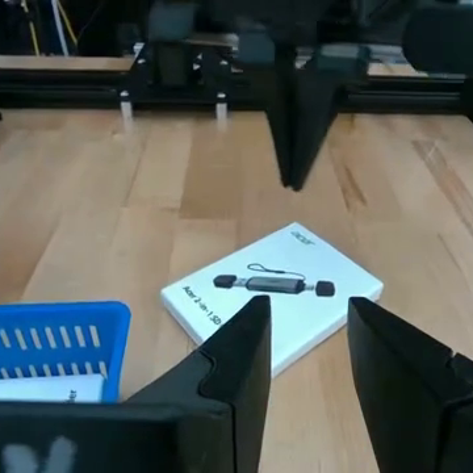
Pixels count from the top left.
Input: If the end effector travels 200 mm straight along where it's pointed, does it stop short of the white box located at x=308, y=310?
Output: nope
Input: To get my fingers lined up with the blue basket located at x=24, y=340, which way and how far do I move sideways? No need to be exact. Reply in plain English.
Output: It comes to 124 mm left.
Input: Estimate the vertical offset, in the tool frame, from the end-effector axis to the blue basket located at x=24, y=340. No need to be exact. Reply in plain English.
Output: Move 60 mm down.
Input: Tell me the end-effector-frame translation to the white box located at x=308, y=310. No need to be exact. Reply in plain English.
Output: Move the gripper 20 mm right, 72 mm down and 131 mm forward.
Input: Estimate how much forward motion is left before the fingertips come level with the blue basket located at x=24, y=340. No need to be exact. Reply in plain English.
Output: About 80 mm.
